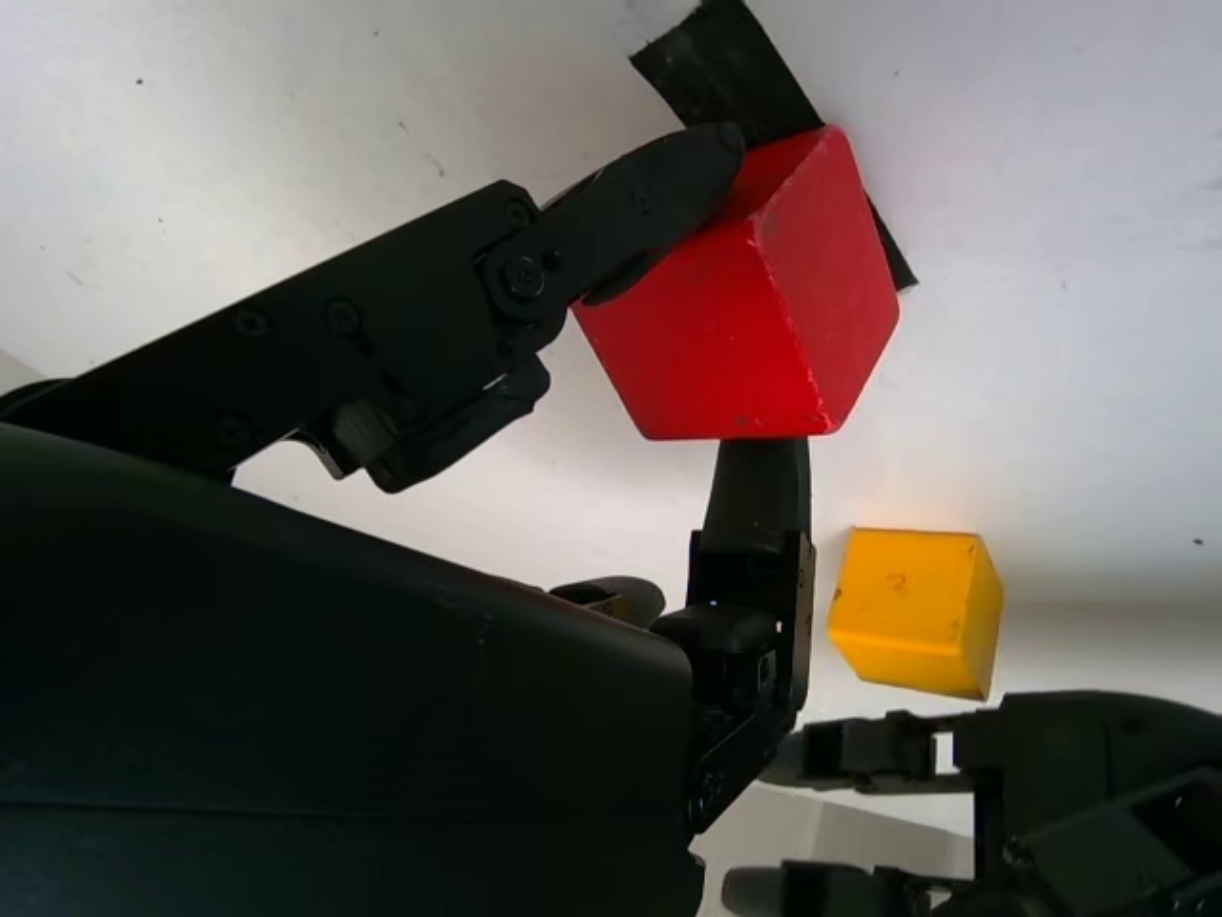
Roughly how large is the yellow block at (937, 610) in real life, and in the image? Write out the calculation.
Physical size ≈ 6.3 cm
Edge pixels: (835, 594), (999, 621)
Apparent size = √((999 − 835)² + (621 − 594)²) = 166 px
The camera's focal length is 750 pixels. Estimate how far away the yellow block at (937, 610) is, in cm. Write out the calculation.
Distance from the camera = focal length × physical size ÷ apparent size = 750 × 6.3 ÷ 166 = 28.5 cm
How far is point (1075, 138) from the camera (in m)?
0.146
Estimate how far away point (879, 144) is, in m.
0.162
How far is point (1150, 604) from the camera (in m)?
0.270
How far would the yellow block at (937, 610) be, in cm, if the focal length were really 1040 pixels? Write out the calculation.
Distance from the camera = focal length × physical size ÷ apparent size = 1040 × 6.3 ÷ 166 = 39.5 cm
